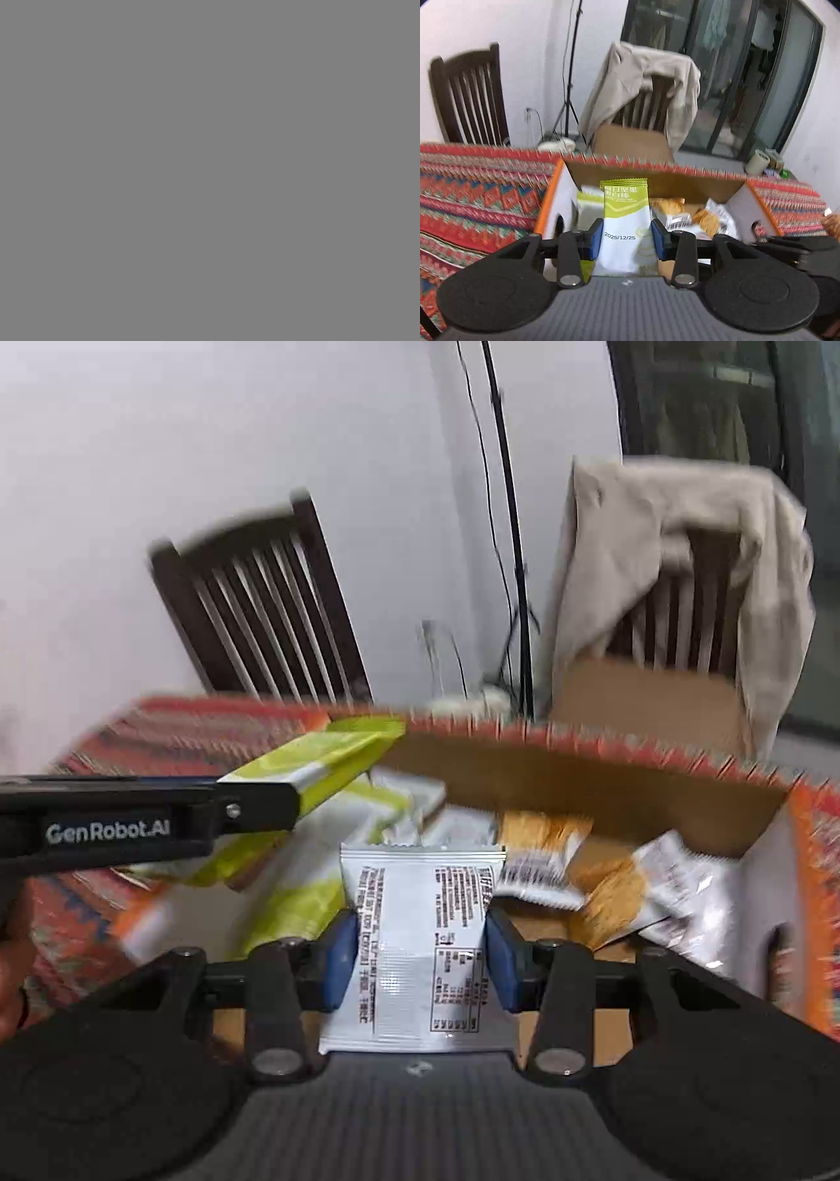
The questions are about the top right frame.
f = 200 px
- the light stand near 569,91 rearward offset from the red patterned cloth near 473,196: 104.4 centimetres
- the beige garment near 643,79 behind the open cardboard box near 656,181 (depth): 59.5 centimetres
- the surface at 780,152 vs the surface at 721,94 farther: the surface at 780,152
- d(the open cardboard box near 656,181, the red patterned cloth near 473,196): 30.8 centimetres
